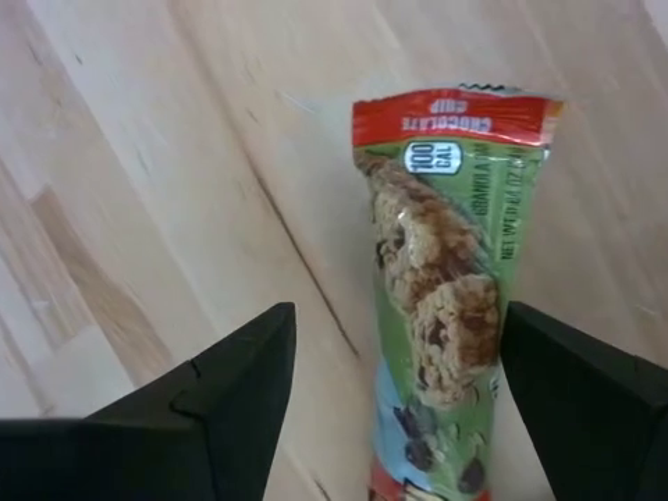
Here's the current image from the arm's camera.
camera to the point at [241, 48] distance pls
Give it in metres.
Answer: 0.108
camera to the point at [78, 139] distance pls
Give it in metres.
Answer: 0.135
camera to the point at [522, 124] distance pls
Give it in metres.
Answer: 0.073
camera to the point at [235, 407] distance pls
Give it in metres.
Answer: 0.068
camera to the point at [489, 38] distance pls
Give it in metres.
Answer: 0.087
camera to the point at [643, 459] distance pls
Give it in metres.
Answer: 0.059
